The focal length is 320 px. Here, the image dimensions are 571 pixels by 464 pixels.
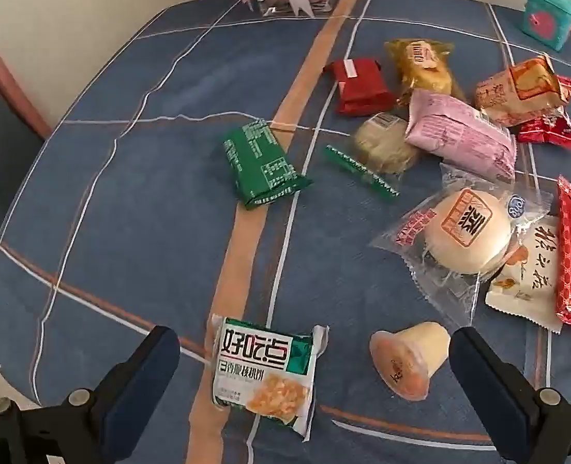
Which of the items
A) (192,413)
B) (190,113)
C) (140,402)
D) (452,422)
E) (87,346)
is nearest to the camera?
(140,402)

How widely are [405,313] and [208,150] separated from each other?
213mm

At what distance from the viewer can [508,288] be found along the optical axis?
163 millimetres

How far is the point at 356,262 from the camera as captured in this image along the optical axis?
0.207m

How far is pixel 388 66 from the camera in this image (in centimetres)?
28.7

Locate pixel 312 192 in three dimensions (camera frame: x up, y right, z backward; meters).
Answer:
(0.030, 0.020, -0.238)

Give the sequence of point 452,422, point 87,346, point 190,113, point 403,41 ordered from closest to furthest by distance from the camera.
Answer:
point 452,422, point 87,346, point 403,41, point 190,113

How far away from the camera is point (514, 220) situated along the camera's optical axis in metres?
0.152

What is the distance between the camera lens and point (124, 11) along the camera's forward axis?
1.797 feet

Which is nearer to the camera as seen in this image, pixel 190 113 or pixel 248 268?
pixel 248 268

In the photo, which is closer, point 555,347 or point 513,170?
point 555,347

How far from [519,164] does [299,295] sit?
0.700 feet

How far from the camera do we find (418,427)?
151mm

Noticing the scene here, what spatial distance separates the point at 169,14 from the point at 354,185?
558 millimetres

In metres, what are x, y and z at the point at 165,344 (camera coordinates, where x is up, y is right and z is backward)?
(-0.036, -0.040, -0.094)

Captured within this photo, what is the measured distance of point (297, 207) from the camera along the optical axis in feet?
0.769

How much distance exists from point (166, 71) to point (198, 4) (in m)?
0.251

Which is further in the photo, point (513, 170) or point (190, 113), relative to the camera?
point (190, 113)

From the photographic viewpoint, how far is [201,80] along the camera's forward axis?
338 millimetres

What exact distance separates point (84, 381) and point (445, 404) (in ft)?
0.882

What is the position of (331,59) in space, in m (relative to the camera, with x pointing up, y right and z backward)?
(0.188, 0.047, -0.309)

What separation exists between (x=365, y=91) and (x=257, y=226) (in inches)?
5.80

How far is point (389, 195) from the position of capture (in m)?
0.219
